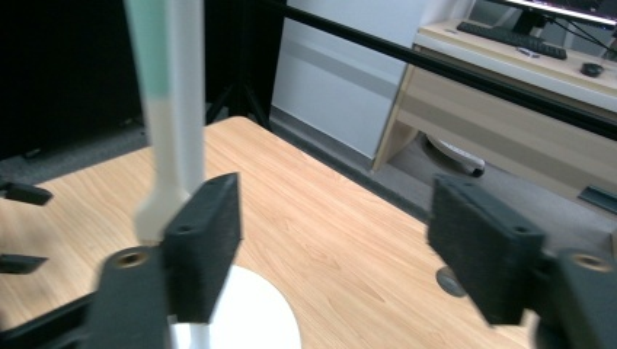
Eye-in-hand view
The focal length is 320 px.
nearer to lens (point [495, 297] / the pole seen at [188, 93]) - point [495, 297]
closest to lens, point [590, 181] or point [352, 76] - point [590, 181]
further back: point [434, 287] or point [109, 284] - point [434, 287]
direct distance the pole seen at [188, 93]–point [590, 181] - 147.1 centimetres
depth of point [511, 284] - 6.9 centimetres
depth at point [424, 58] - 105.4 centimetres
point-to-point distance point [495, 297]–point [352, 76] - 159.3 centimetres
dist point [434, 287] to point [109, 284] - 46.9 centimetres
